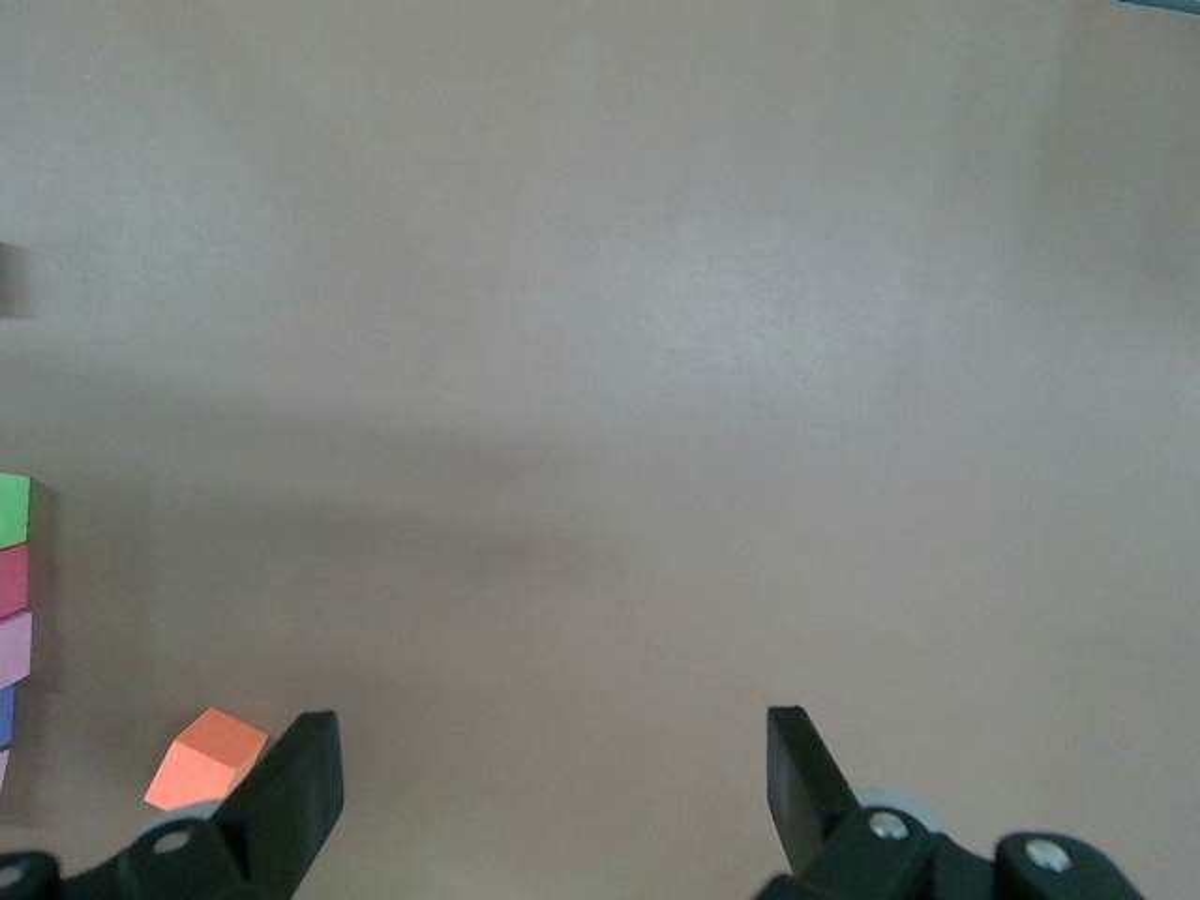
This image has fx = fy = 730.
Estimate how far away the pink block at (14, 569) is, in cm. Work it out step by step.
Physical size ≈ 5.9 cm
Edge pixels: (14, 612), (15, 546)
Size in pixels = √((15 − 14)² + (612 − 546)²) = 66 px
Depth = focal length × physical size / size in pixels = 730 × 5.9 / 66 = 65.3 cm
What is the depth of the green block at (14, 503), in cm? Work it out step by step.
Physical size ≈ 6.1 cm
Edge pixels: (14, 544), (15, 475)
Size in pixels = √((15 − 14)² + (544 − 475)²) = 69 px
Depth = focal length × physical size / size in pixels = 730 × 6.1 / 69 = 64.5 cm
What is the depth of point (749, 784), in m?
0.68
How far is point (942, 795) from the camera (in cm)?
67.4
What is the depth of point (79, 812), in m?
0.69
